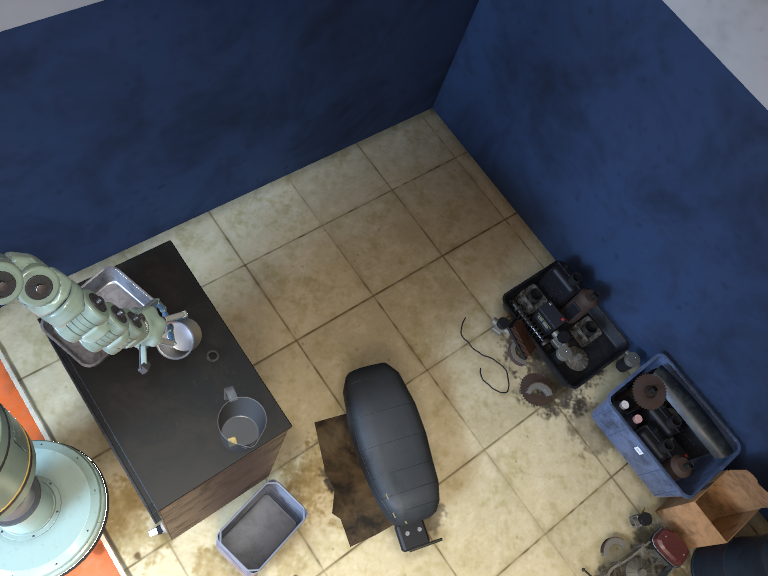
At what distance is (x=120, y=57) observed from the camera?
6.597 ft

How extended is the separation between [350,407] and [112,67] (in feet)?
4.787

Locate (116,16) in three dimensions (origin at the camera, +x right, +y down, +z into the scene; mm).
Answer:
(-711, -722, 1879)

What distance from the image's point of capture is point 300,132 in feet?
9.825

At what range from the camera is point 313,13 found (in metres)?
2.378

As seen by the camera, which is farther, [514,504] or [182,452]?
[514,504]

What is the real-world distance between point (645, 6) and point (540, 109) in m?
0.683

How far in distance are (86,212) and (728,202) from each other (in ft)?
7.443

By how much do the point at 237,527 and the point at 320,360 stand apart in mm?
718

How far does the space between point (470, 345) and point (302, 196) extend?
3.316ft

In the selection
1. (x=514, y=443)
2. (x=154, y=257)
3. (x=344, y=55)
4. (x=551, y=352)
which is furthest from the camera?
(x=551, y=352)

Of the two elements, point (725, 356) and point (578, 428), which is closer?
point (725, 356)

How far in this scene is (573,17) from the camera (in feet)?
8.628

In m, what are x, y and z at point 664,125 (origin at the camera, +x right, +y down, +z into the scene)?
(1.003, -0.581, 2.529)

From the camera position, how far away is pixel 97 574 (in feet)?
7.904

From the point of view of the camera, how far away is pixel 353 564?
260.4cm

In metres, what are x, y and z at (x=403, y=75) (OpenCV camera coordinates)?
(0.086, -0.940, 3.130)

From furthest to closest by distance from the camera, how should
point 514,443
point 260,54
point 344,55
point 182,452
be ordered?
point 514,443
point 344,55
point 260,54
point 182,452

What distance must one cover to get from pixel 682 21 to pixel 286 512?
2178 mm

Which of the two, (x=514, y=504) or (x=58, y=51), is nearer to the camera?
(x=58, y=51)

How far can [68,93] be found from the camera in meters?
2.004

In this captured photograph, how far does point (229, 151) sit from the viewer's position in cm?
277.8

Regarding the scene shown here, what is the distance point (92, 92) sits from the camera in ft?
6.753
